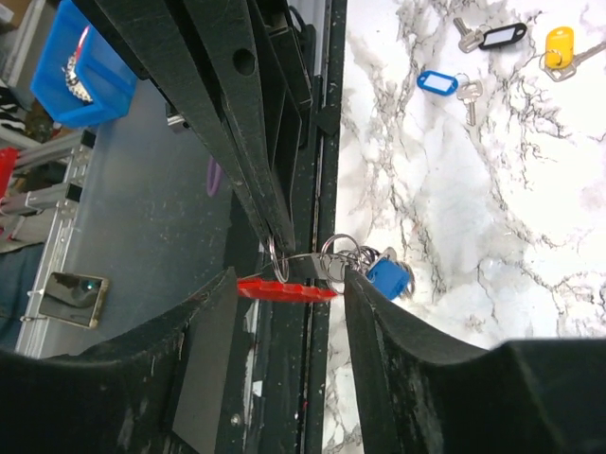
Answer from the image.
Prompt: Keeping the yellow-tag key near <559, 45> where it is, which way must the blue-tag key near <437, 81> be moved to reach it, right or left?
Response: Right.

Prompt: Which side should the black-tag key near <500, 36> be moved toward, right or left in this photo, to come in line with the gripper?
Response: Left.

